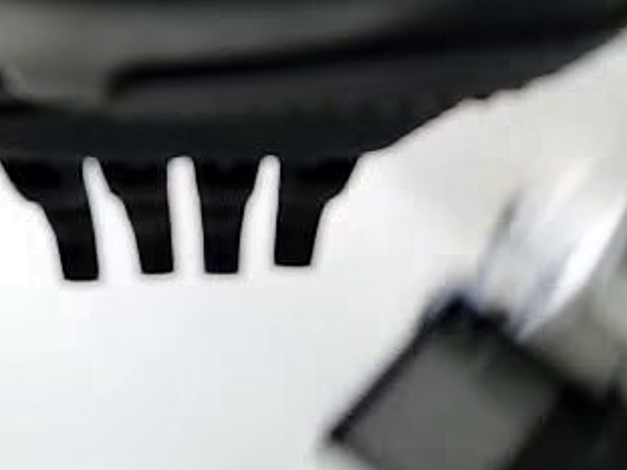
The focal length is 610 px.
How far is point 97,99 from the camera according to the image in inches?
2.29

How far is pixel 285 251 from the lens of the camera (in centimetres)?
12.8

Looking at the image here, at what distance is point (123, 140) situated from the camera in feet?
0.24

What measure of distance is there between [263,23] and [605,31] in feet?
0.10

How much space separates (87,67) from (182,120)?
17mm

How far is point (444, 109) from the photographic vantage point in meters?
0.07

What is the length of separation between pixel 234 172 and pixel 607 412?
7.37 inches

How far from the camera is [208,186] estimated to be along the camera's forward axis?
0.358 ft

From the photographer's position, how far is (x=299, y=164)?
0.10 metres

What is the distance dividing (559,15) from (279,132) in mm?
30

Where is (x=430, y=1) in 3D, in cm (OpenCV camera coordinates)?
(0.9, -2.0, 5.5)

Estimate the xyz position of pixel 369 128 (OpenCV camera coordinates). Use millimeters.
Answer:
(6, -13, 76)

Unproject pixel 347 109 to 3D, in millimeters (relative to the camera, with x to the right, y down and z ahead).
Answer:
(4, -14, 72)

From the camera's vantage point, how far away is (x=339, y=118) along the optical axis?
0.07 meters

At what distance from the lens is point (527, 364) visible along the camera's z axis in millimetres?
237

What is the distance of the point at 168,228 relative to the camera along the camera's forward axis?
122 mm
